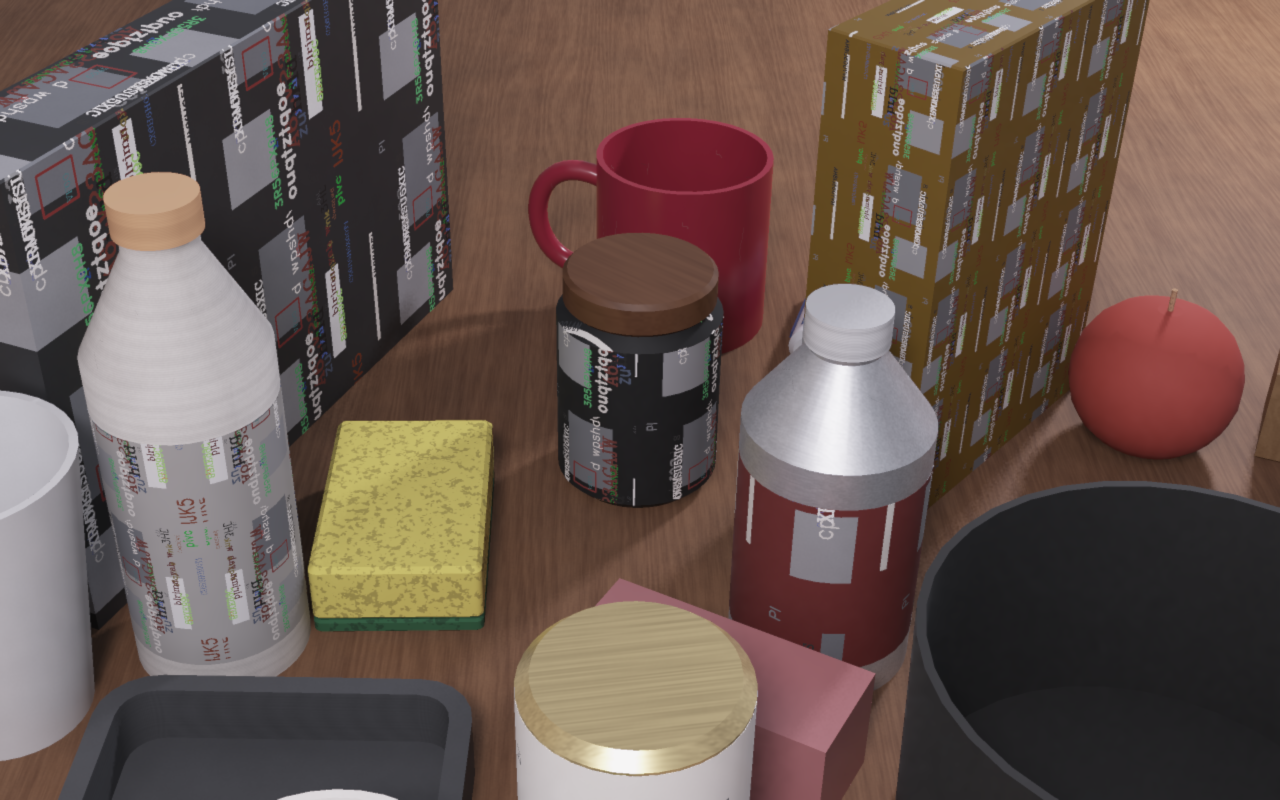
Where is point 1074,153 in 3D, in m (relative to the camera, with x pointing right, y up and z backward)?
(0.180, 0.102, -0.679)

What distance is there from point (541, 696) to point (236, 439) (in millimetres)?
173

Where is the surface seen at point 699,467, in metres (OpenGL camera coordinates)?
(0.025, -0.029, -0.697)

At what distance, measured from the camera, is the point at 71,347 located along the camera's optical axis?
0.58 m

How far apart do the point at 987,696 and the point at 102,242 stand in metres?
0.36

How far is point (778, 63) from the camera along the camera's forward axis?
111.4 cm

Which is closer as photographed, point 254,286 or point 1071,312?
point 254,286

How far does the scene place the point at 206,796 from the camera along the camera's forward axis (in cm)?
55.9

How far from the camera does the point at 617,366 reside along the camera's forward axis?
65.6 cm

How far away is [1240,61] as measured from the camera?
44.53 inches

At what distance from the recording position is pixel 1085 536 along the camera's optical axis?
0.57 meters

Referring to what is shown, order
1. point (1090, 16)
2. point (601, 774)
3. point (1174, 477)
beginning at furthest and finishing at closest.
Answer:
point (1174, 477), point (1090, 16), point (601, 774)

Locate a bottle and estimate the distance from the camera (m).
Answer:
[192,445], 0.543 m

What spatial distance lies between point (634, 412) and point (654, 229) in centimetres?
12.9

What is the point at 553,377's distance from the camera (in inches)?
30.92

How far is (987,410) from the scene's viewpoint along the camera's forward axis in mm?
712

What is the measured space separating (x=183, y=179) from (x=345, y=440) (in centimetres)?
17.8

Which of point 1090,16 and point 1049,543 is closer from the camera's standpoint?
point 1049,543
